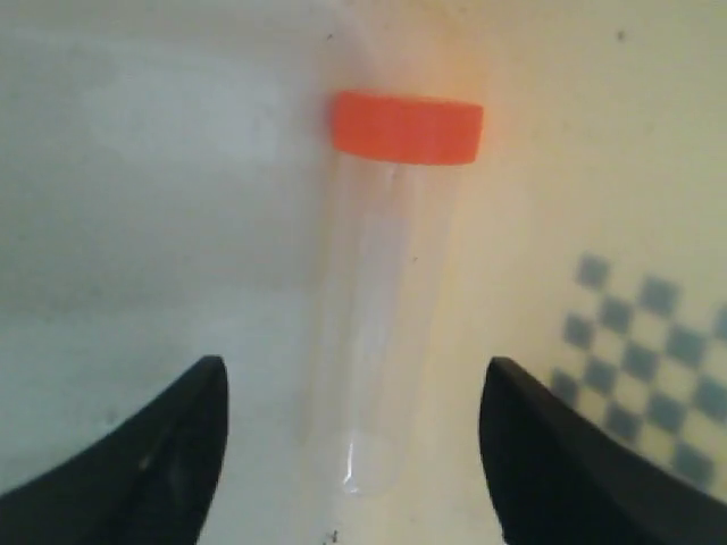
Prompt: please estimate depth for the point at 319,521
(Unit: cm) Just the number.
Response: 17.6

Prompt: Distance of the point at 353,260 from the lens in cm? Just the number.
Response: 15.5

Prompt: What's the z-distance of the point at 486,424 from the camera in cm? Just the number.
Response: 11.5

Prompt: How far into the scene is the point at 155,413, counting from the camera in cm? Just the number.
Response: 9.0

